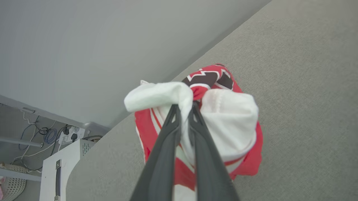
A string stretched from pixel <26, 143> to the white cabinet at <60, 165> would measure 59 centimetres.
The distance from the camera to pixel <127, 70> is 52 centimetres.
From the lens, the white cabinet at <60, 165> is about 62 centimetres away.
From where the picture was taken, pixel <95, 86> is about 49 centimetres away.
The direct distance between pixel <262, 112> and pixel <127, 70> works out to 46 centimetres.
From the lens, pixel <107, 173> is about 32 centimetres away.
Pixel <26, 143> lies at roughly 90 centimetres from the camera.
